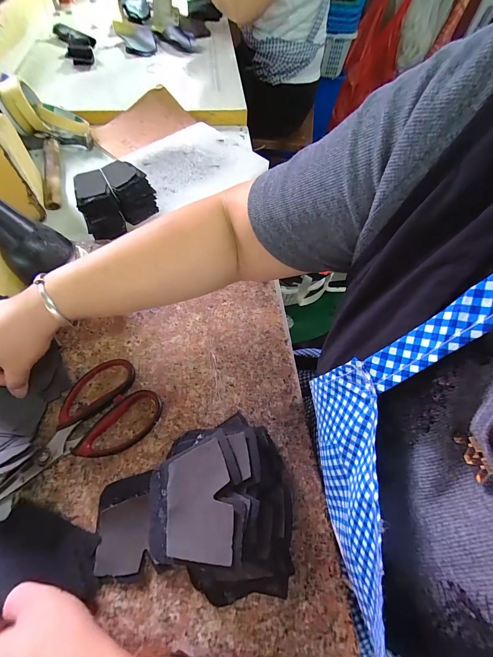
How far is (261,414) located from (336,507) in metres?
0.138

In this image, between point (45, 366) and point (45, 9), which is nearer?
point (45, 366)

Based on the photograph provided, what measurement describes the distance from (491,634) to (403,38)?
6.017ft

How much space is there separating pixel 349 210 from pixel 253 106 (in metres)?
1.116

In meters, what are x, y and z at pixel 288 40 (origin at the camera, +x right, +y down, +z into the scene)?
(0.124, -0.855, 0.897)

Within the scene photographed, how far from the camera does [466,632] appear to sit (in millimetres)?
137

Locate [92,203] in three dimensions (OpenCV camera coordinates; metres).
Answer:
(-0.218, -0.177, 0.426)

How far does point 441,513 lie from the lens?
0.528 ft

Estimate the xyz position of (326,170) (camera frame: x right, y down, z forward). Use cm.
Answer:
(5.7, -11.3, 21.5)

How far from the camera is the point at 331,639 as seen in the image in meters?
0.253

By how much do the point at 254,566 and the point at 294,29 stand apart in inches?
48.37

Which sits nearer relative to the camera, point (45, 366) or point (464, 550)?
point (464, 550)

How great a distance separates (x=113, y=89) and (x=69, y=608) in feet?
3.123

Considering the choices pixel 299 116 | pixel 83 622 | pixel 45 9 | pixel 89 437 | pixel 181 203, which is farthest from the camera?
pixel 299 116

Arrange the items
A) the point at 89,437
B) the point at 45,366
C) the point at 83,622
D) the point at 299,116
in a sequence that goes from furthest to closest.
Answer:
1. the point at 299,116
2. the point at 45,366
3. the point at 89,437
4. the point at 83,622

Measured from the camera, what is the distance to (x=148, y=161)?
1.835 ft

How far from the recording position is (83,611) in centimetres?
20.8

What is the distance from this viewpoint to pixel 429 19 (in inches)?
48.25

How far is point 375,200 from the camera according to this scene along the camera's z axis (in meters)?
0.192

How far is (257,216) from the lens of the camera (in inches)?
10.58

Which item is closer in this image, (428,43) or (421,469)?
(421,469)

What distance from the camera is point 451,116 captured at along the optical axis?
0.154 metres
